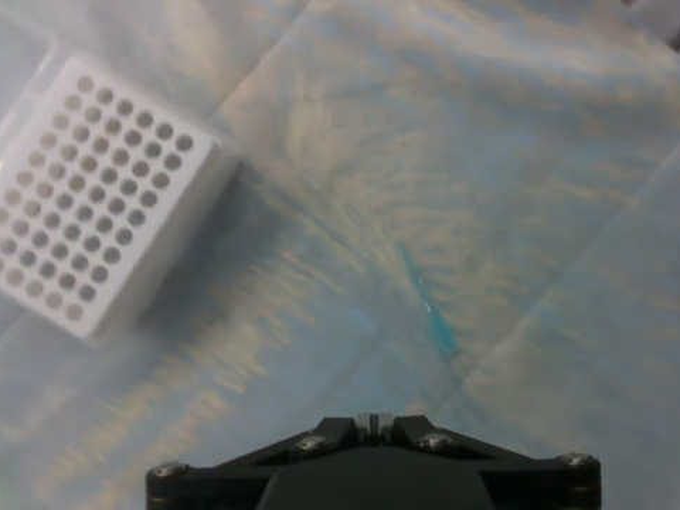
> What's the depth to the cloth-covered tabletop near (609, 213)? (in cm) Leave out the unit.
36.2
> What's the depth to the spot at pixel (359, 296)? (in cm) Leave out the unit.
36.5
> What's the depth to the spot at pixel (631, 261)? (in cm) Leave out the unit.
36.2
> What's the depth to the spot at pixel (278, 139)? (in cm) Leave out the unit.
36.4
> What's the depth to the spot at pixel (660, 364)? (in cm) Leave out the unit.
36.2
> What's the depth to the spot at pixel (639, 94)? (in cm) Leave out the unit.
35.9
